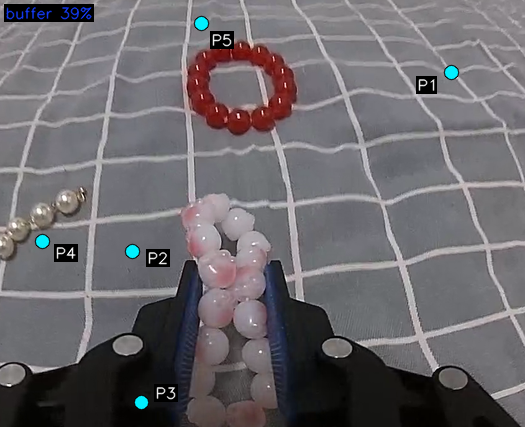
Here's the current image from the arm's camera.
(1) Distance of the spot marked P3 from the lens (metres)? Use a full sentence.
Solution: The z-distance from the camera to the spot marked P3 is 0.063 m.
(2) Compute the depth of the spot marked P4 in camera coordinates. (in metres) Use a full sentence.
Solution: The spot marked P4 lies at roughly 0.165 m from the camera.
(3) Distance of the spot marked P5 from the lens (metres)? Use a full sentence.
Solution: From the lens, the spot marked P5 is about 0.275 m away.
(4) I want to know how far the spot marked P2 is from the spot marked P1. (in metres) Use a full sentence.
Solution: A straight line from the spot marked P2 to the spot marked P1 would be 0.242 m long.
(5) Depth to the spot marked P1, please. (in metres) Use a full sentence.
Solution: The spot marked P1 has a depth from the camera of 0.242 m.
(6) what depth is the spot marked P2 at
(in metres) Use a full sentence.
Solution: The spot marked P2 has a depth from the camera of 0.165 m.
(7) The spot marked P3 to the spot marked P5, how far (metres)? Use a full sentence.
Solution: The spot marked P3 and the spot marked P5 sit about 0.283 m from each other.
